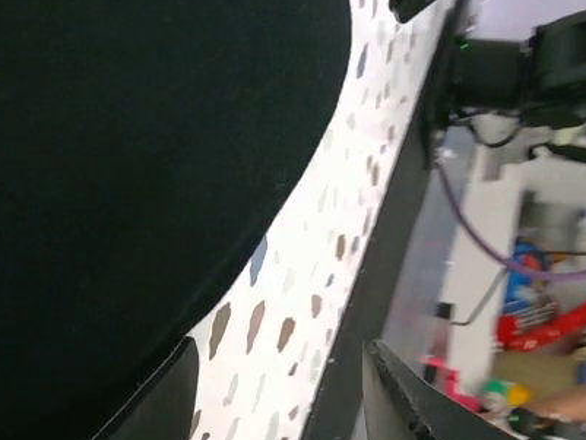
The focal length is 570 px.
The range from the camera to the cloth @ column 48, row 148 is 10.0 centimetres.
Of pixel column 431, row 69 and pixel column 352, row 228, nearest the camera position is pixel column 352, row 228.
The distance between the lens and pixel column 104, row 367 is 12.2 centimetres.
